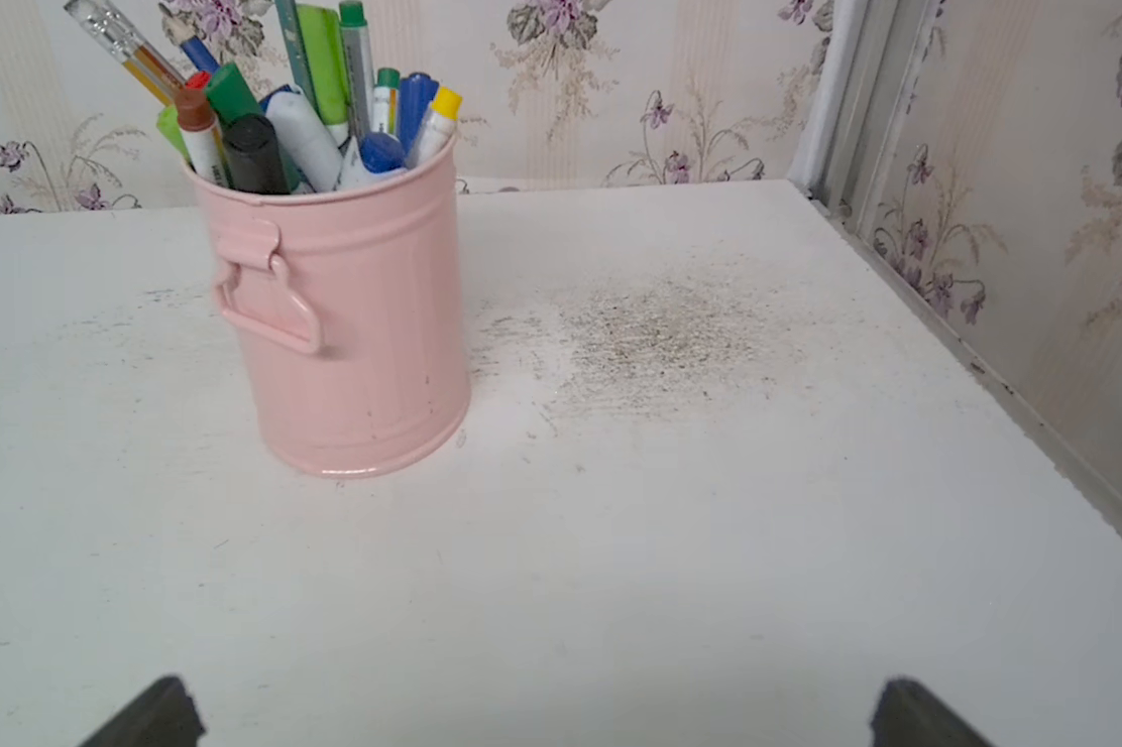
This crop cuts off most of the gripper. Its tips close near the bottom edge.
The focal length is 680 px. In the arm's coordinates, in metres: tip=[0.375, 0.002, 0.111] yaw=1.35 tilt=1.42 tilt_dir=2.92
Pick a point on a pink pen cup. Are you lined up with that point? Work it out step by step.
Pink pen cup: pixel (357, 317)
Where the gripper would land if lowered straight down: below the image
Offset right in the image: about -0.056 m
Offset up in the image: about 0.145 m
Image right, in the arm's axes = (cos(yaw), sin(yaw)) = (cos(1.35), sin(1.35)) = (0.219, 0.976)
Image up, in the arm's axes = (-sin(yaw), cos(yaw)) = (-0.976, 0.219)
Move = offset right * image right + offset up * image up = -0.056 * (0.219, 0.976) + 0.145 * (-0.976, 0.219) = (-0.154, -0.023) m
New position = tip + move = (0.375, 0.002) + (-0.154, -0.023) = (0.221, -0.021) m
Length of the move = sqrt((-0.154)^2 + (-0.023)^2) = 0.156 m
Lined up (within 0.02 m)? 0.156 >= 0.02, so no
